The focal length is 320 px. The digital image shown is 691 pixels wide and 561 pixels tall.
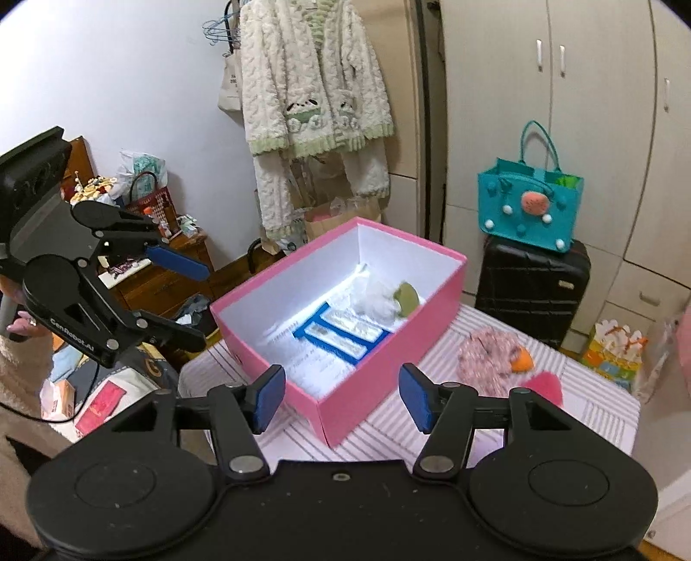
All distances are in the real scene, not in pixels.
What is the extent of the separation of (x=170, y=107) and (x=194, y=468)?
1552 millimetres

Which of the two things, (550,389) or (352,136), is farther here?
(352,136)

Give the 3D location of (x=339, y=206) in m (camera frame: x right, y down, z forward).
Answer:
(-0.005, -0.382, 1.288)

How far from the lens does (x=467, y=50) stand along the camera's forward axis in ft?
2.348

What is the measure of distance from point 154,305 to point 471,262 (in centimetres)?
124.0

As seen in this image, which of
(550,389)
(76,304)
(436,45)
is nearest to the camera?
(76,304)

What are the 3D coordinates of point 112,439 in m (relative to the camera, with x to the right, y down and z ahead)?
(-0.052, 0.031, 0.054)

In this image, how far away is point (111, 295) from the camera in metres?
0.163

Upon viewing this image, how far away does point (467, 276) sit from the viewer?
4.056 feet

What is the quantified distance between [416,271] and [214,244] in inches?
53.91

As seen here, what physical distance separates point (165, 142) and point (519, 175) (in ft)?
4.553

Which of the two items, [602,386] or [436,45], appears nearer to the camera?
[602,386]

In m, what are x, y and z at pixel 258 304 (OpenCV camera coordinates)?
(-0.114, 0.006, 0.437)

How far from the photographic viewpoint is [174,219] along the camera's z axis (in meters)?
1.126

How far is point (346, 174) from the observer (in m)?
1.294

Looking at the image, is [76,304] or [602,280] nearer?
[76,304]

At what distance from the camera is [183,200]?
136.0 centimetres

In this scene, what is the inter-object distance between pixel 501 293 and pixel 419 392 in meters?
0.943

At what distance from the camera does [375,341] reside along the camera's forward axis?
432 millimetres

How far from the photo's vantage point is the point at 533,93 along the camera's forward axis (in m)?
0.684

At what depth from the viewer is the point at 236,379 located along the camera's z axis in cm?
42.3

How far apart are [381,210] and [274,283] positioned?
113.3 centimetres

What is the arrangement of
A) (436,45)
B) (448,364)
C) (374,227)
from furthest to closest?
(436,45) → (374,227) → (448,364)
